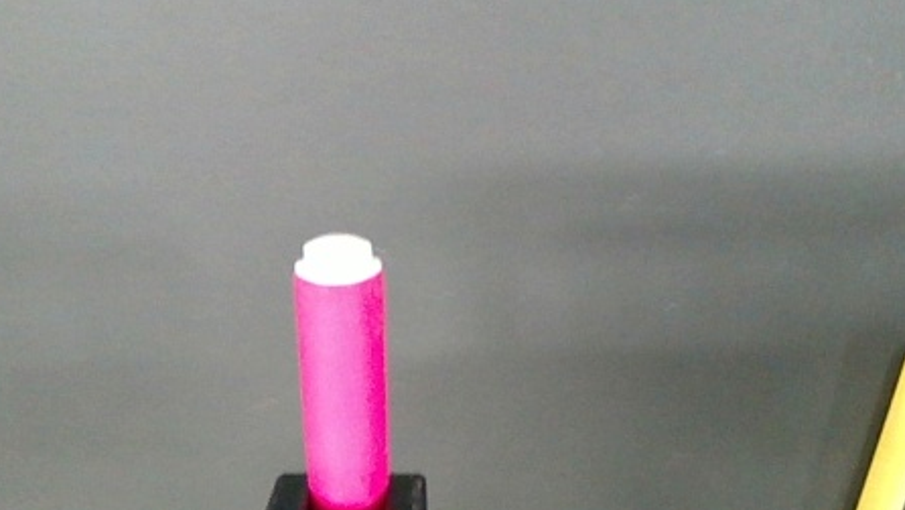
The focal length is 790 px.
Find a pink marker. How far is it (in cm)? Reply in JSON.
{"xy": [339, 273], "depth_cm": 13.5}
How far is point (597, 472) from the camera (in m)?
0.331
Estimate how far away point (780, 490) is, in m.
0.330
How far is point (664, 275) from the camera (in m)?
0.303
